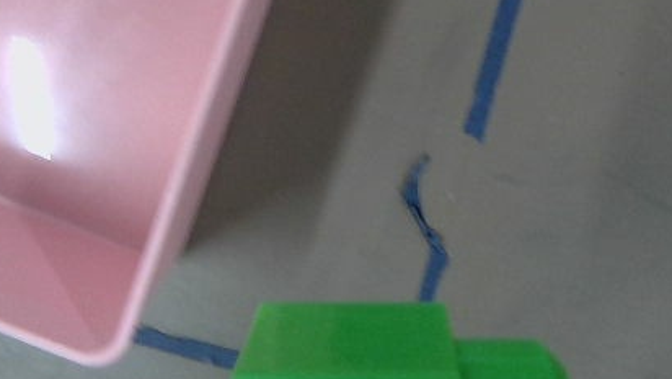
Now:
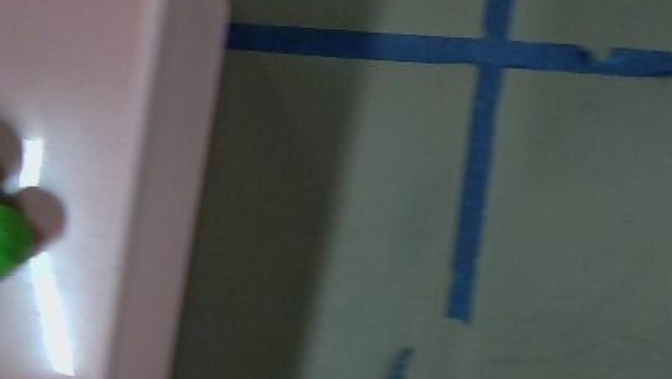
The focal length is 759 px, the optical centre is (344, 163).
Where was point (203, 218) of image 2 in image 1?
[272, 15]
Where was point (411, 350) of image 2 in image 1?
[429, 157]
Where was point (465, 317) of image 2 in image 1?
[479, 135]
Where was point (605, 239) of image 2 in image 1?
[603, 83]
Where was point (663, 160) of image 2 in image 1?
[657, 24]
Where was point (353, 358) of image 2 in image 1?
[377, 159]
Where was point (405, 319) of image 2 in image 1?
[427, 129]
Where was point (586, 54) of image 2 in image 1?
out of view
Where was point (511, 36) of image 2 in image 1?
out of view
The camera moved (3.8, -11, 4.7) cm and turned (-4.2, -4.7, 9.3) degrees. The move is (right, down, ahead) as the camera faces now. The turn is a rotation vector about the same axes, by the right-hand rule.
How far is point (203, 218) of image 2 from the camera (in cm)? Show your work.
In image 1: (272, 15)
Lens distortion: small
With the camera's turn undone = (272, 15) rotated by (4.2, 4.7, -9.3) degrees = (306, -34)
Disparity in y = -34 − 218 = -252 px
Pixels from centre = -34 − 163 = -197 px
Depth = (focal length × move down − pixels from centre × move ahead) / disparity = (759 × (-11) − (-197) × 4.7) / (-252) = (-8349 − (-925.9)) / (-252) = -7423.1 / (-252) = 29.5 cm
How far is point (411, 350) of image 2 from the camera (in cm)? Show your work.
In image 1: (429, 157)
Lens distortion: small
With the camera's turn undone = (429, 157) rotated by (4.2, 4.7, -9.3) degrees = (486, 82)
Disparity in y = 82 − 350 = -268 px
Pixels from centre = 82 − 163 = -81 px
Depth = (focal length × move down − pixels from centre × move ahead) / disparity = (759 × (-11) − (-81) × 4.7) / (-268) = (-8349 − (-380.7)) / (-268) = -7968.3 / (-268) = 29.7 cm
